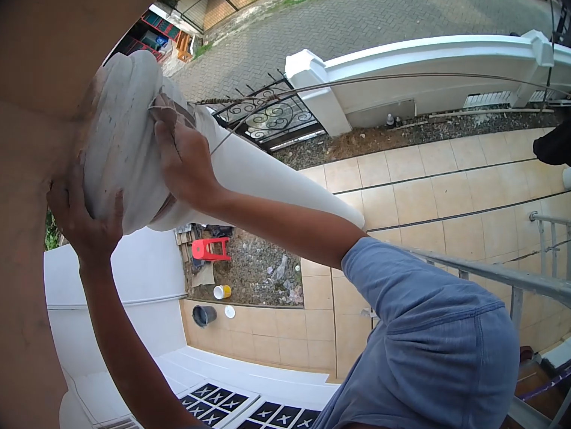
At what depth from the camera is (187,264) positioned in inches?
151.40

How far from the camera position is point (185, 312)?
3624 millimetres

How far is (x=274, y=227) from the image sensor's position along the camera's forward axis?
0.952 feet

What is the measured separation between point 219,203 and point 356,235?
0.662 feet

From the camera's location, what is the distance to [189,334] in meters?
3.403

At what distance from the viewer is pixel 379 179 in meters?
2.338

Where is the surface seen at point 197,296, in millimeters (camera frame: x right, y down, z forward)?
(-1514, 1418, 3606)

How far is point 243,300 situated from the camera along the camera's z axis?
3.283 m

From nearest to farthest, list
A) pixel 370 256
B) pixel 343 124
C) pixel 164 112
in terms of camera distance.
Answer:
pixel 164 112
pixel 370 256
pixel 343 124

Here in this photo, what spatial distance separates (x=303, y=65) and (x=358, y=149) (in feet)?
4.348

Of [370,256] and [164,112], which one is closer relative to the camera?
[164,112]

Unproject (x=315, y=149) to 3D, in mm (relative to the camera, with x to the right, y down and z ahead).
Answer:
(396, -839, 2885)

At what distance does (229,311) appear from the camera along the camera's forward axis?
3154 millimetres

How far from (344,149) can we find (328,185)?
502mm

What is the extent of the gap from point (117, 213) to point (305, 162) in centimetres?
285.6

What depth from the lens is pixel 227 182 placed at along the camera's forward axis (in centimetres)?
45.8

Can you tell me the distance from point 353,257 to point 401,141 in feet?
8.559

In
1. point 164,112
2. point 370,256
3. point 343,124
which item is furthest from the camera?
point 343,124

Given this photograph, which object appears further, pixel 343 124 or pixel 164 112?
pixel 343 124

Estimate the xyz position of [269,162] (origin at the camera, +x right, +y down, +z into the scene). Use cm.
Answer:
(-4.3, -14.3, 62.6)

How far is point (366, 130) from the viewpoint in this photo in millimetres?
2523

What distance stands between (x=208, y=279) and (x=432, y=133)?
12.717 feet
